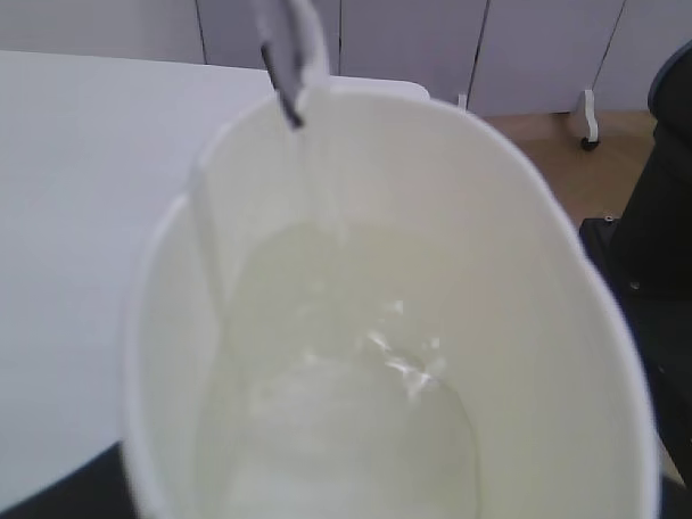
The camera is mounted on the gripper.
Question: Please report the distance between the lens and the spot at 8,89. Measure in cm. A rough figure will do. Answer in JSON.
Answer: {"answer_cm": 62}

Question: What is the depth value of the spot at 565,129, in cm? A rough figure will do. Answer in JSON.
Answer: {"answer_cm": 211}

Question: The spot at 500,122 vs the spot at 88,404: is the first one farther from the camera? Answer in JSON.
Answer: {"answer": true}

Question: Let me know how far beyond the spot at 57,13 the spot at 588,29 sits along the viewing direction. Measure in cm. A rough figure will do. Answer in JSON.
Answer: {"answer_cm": 92}

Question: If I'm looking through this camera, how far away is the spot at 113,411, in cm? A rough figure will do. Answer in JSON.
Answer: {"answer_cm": 36}

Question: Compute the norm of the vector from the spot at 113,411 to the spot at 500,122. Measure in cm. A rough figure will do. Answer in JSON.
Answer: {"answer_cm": 203}

